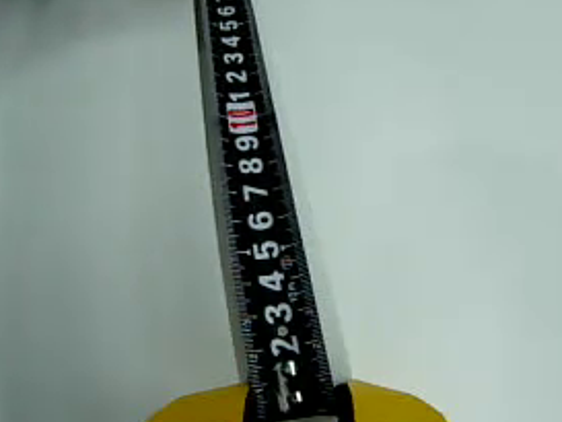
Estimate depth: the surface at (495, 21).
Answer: 178mm.
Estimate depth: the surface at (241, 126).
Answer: 147mm.
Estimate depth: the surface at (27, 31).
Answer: 195mm.
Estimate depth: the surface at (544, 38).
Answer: 174mm.
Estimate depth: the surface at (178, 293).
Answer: 143mm.
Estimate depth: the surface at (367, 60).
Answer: 172mm.
